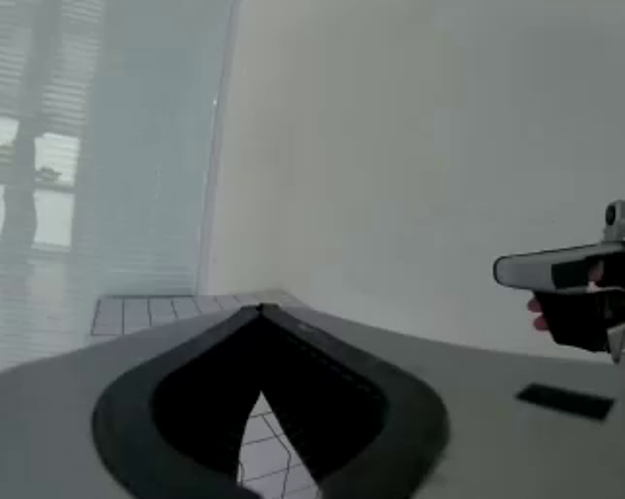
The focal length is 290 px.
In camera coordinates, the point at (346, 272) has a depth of 32.1 in.
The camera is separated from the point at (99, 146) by 24.6 in.
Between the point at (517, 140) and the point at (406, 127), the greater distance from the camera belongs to the point at (406, 127).
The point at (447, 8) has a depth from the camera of 20.3 in.
